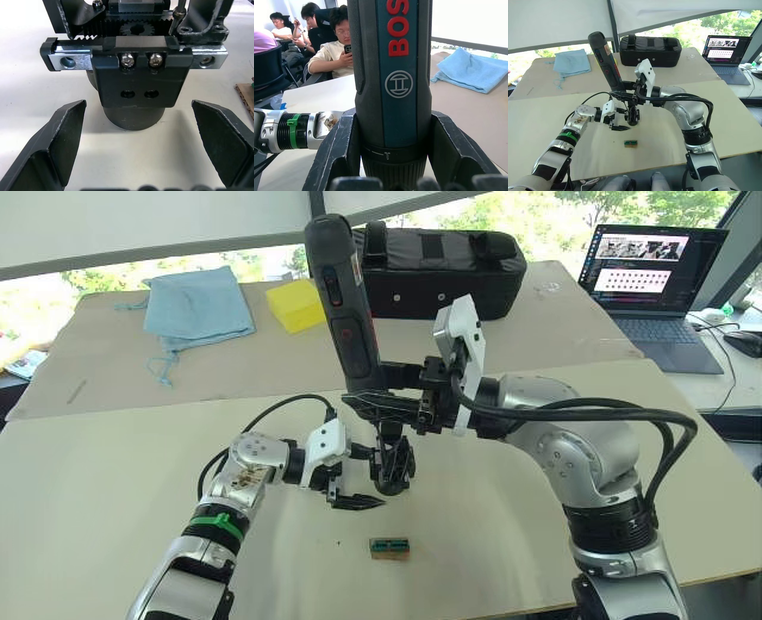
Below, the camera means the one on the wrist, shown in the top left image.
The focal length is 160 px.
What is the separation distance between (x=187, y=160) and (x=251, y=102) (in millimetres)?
68

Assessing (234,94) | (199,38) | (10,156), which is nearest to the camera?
(199,38)

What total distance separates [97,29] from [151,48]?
0.035 meters

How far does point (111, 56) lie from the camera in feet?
0.169

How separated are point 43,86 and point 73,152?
7.3 cm

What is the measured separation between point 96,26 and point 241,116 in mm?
113

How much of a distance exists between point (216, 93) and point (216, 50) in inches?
2.92

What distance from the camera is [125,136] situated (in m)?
0.102

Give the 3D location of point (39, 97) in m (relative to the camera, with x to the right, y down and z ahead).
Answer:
(-0.067, 0.002, 0.119)

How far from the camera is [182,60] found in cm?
5.2

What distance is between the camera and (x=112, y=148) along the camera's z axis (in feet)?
0.319

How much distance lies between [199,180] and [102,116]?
0.070 m

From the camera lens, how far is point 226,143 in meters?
0.067

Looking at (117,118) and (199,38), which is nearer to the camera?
(199,38)

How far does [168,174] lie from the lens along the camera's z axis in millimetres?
88

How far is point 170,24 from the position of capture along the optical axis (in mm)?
76

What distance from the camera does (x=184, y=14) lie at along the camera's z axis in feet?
0.219

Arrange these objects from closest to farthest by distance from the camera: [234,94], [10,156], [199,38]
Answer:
[199,38] < [10,156] < [234,94]

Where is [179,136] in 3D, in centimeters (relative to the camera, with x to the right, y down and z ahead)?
(3.5, 2.7, 10.2)

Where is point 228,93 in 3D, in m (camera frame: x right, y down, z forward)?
(0.081, -0.001, 0.123)

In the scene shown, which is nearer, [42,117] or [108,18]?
[108,18]

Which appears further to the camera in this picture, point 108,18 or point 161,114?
point 161,114

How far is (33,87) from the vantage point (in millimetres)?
125
